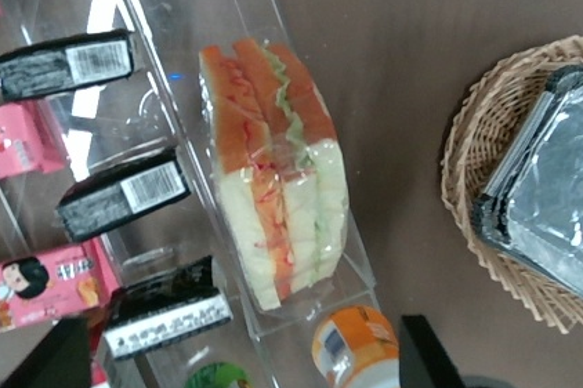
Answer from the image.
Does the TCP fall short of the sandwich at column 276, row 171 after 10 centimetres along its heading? No
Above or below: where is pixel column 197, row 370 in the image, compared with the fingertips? Below
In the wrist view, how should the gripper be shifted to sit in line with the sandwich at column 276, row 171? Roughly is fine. Right by 1 centimetre, up by 3 centimetres
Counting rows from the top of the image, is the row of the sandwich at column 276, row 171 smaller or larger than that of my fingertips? Smaller
